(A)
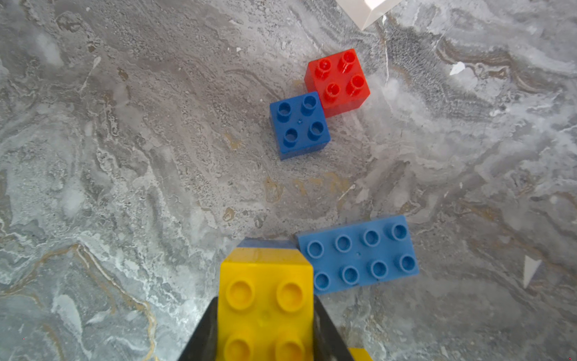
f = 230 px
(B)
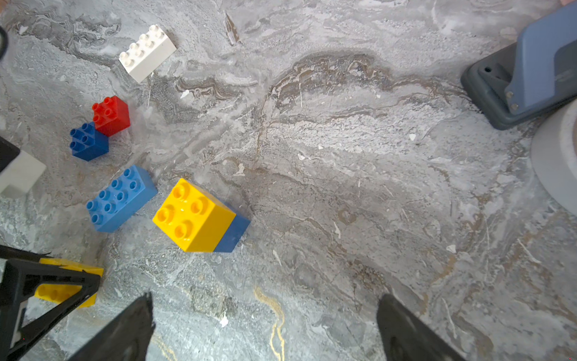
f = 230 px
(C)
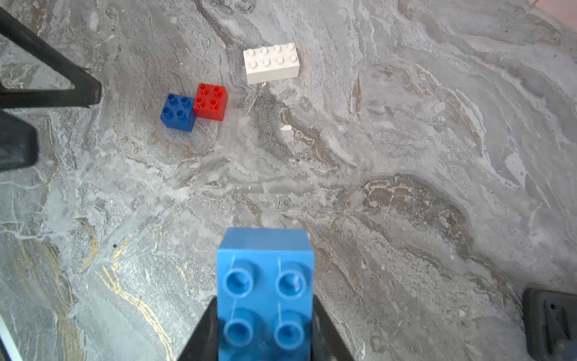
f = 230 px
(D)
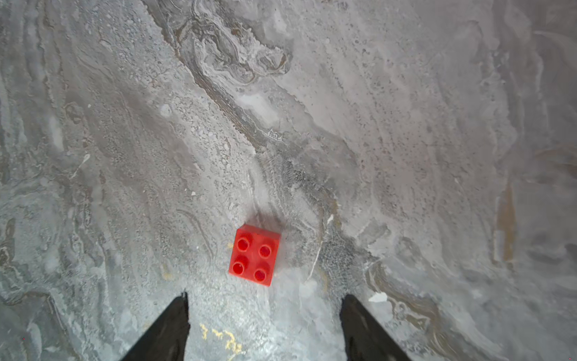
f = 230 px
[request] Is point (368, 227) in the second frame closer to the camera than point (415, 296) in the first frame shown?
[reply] Nope.
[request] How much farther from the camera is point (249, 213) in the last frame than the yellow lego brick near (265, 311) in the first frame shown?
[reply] 108mm.
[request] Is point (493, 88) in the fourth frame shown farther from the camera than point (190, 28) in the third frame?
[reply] Nope.
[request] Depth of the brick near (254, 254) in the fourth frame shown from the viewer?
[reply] ~164mm.
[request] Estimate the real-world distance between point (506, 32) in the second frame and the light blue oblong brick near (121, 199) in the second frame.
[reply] ~388mm.
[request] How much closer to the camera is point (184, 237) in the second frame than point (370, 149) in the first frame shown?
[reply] 33mm.
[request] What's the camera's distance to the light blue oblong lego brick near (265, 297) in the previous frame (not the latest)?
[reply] ~78mm.
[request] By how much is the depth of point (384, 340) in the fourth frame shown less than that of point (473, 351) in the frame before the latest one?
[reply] 158mm.
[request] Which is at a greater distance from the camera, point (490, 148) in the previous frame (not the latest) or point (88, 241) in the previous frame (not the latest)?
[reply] Point (490, 148) in the previous frame (not the latest).
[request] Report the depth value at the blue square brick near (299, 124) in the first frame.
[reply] ~148mm.
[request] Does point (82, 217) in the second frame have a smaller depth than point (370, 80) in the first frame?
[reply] Nope.
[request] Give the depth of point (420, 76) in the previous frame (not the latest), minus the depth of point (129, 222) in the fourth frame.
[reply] 119mm.
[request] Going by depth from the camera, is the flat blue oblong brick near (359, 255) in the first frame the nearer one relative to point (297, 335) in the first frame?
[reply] Nope.
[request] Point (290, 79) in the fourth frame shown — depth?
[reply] ~180mm.
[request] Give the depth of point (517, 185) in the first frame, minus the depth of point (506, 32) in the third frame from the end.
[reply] -58mm.
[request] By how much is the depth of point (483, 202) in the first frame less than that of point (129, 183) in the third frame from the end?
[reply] 51mm.
